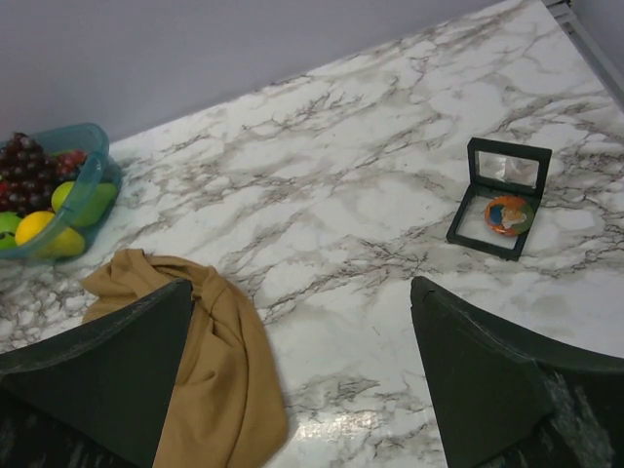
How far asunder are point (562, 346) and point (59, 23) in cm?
71.6

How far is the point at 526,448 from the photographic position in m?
0.071

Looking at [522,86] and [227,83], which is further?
[227,83]

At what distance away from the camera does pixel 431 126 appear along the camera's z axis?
478 mm

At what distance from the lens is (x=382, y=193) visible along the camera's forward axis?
0.453m

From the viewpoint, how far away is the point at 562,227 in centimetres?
36.0

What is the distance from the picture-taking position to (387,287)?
392mm

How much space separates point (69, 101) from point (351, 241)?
1.885ft

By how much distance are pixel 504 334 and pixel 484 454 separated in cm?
2.8

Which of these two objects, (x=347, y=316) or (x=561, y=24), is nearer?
(x=347, y=316)

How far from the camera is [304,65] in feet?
2.060

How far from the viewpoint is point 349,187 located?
18.71 inches

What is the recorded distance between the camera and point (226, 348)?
0.376m

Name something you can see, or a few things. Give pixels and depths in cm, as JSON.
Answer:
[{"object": "single brooch", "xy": [507, 214], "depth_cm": 36.8}]

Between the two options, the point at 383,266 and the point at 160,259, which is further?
the point at 160,259

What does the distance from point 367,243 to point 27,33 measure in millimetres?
587

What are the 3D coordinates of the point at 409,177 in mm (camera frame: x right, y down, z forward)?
(112, -69, 451)

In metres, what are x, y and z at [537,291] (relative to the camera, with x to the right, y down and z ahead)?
(0.200, 0.049, 0.340)
